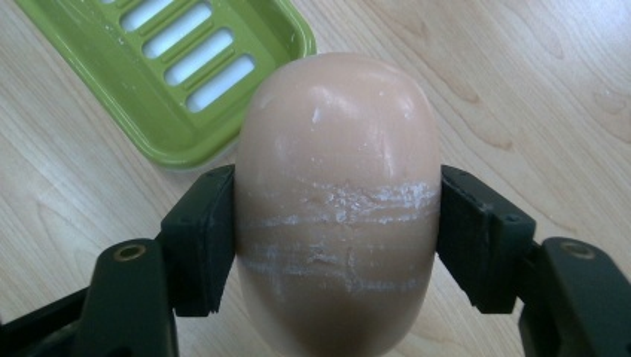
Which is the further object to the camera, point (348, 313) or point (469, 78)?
point (469, 78)

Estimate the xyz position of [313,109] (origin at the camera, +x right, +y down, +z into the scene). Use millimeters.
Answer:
(0, -17, 78)

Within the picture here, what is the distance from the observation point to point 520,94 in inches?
7.35

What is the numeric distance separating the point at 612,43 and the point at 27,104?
328 mm

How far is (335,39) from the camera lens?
0.590 ft

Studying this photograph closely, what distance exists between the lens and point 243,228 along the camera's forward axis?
0.087 m

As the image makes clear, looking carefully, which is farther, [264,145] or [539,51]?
[539,51]

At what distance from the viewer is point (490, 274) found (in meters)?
0.071

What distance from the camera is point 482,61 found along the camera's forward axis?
7.29 inches

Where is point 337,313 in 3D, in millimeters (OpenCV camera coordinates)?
(6, 34, 81)

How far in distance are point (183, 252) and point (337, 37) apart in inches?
5.97

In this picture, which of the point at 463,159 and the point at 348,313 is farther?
the point at 463,159

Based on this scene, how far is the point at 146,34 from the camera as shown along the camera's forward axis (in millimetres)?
163

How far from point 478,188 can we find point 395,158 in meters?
0.024

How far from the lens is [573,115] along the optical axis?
188 millimetres

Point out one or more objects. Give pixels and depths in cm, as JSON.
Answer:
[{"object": "dish", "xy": [186, 67], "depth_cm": 16.5}]

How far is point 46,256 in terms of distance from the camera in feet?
0.559
